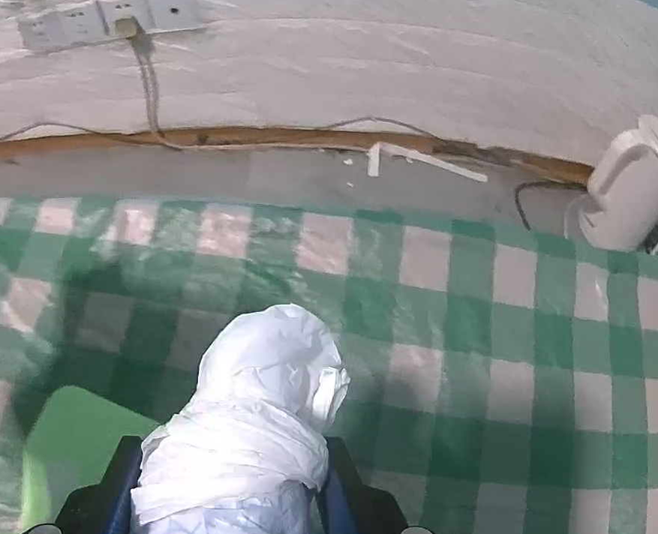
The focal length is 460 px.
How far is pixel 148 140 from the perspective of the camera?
87.2cm

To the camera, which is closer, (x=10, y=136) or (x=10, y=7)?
(x=10, y=7)

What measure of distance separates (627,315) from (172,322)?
0.983 feet

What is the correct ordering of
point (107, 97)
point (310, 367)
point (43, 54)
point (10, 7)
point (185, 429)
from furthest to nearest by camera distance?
point (107, 97) → point (43, 54) → point (10, 7) → point (310, 367) → point (185, 429)

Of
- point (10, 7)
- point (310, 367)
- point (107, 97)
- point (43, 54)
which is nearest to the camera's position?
point (310, 367)

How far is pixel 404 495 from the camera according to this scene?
21.7 cm

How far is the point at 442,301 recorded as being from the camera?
0.269 m

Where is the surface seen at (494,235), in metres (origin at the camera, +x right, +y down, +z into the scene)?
(0.105, -0.022, 0.282)

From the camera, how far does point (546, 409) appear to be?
0.244 m

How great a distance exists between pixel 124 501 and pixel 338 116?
2.738 ft

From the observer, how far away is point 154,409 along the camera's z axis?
22.8cm

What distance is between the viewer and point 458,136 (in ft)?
2.803

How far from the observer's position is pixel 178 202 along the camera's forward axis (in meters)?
0.280

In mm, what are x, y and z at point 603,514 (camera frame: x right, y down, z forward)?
(171, 132, 209)

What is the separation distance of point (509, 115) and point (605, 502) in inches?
29.03

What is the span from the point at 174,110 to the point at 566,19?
28.83 inches

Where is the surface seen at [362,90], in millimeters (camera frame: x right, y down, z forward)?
(71, -316, 789)

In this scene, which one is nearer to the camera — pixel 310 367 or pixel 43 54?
pixel 310 367

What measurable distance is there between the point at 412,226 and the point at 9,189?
93.5cm

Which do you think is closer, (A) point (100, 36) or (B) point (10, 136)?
(A) point (100, 36)

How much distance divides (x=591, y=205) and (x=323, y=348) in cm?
84.3

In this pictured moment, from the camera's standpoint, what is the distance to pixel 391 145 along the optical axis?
87.1 centimetres

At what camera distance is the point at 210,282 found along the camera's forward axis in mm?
265
